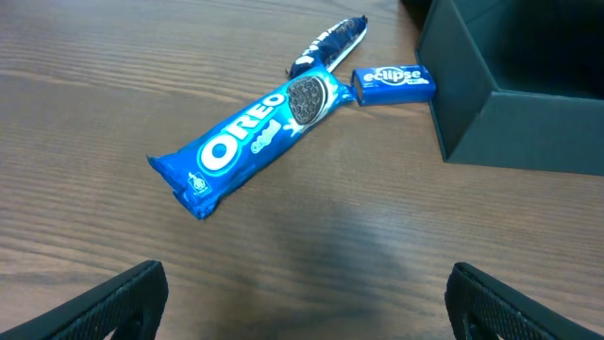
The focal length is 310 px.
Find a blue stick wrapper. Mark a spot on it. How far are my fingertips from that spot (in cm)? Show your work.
Where the fingertips would meet: pixel (301, 279), depth ≈ 9.5 cm
Blue stick wrapper: pixel (212, 165), depth ≈ 21.5 cm
Ahead = object depth - fingertip depth = 21.5 - 9.5 = 12.0 cm
Right of the fingertips ≈ -6.3 cm
Down from the fingertips ≈ -3.7 cm
Distance = sqrt(ahead^2 + right^2 + down^2) = sqrt(12.0^2 + (-6.3)^2 + (-3.7)^2) = 14.0 cm
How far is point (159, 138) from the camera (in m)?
0.275
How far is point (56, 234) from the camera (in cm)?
21.6
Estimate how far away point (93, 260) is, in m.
0.206
